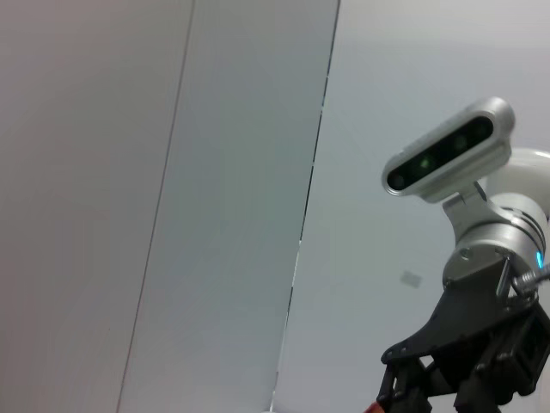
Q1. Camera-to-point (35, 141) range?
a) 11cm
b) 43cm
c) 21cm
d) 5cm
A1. b)

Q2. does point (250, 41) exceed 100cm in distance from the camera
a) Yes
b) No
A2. b)

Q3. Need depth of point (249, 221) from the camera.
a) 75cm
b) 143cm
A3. a)

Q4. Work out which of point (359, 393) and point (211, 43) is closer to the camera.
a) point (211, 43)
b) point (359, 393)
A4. a)

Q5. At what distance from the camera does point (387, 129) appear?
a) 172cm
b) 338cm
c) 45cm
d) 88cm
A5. d)

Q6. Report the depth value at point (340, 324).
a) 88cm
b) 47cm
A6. a)

